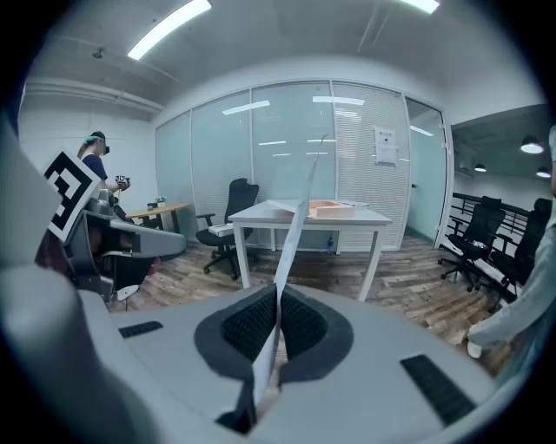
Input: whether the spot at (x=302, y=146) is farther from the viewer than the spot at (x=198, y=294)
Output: Yep
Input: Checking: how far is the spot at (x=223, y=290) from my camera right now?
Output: 1.13 meters
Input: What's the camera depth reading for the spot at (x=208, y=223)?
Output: 1.55 meters
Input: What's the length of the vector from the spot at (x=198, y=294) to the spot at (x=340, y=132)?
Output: 2.41 meters
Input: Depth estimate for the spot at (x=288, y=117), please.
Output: 1.42 meters
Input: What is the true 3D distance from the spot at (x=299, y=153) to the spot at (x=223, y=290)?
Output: 1.77 meters
